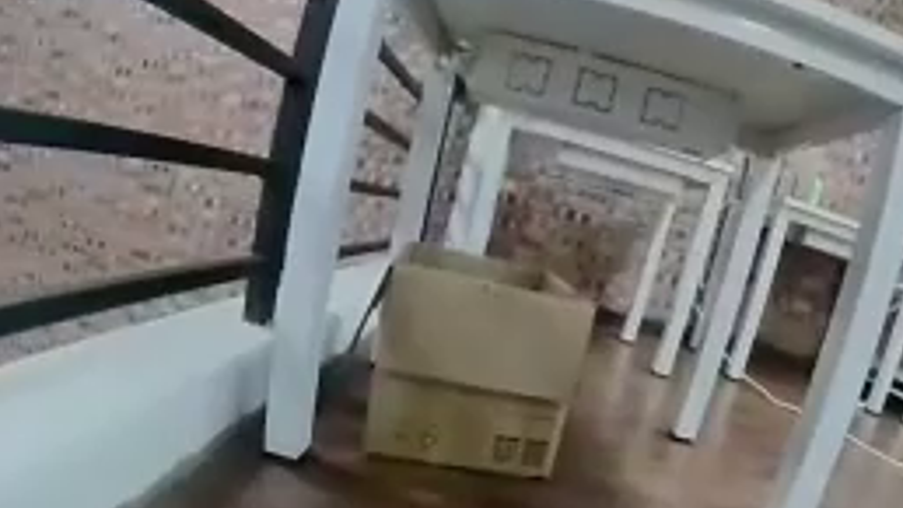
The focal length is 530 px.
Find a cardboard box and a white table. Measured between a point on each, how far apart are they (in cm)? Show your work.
Cardboard box: at (470, 359), depth ~ 72.9 cm
White table: at (631, 71), depth ~ 88.8 cm
Difference across the image ~ 57.3 cm
Depth difference = 88.8 - 72.9 = 15.9 cm
Distance = sqrt(difference across the image**2 + depth difference**2) = sqrt(57.3**2 + 15.9**2) = 59.5 cm
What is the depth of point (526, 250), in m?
2.376
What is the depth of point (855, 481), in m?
1.128
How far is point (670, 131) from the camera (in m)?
0.906
